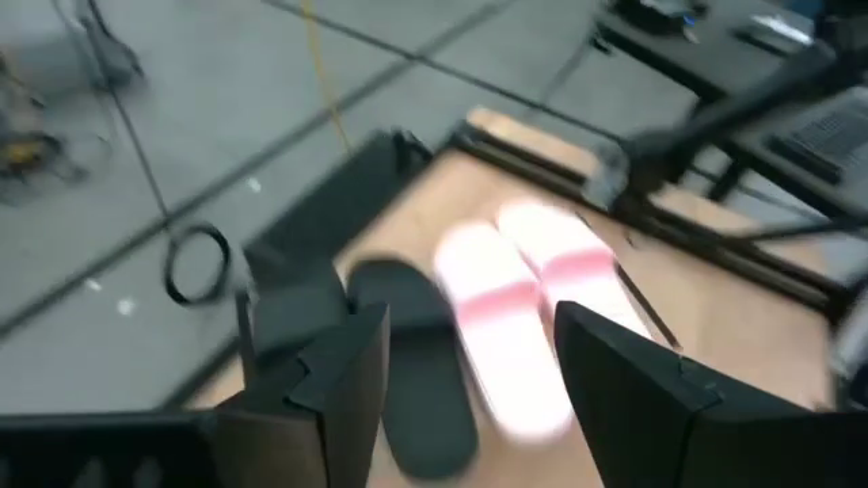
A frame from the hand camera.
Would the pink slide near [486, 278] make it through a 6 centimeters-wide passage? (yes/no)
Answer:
No
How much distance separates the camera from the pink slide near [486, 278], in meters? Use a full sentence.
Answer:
The pink slide near [486, 278] has a depth from the camera of 0.453 meters.
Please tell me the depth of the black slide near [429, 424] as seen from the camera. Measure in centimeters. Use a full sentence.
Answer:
The black slide near [429, 424] sits 37.0 centimeters from the camera.
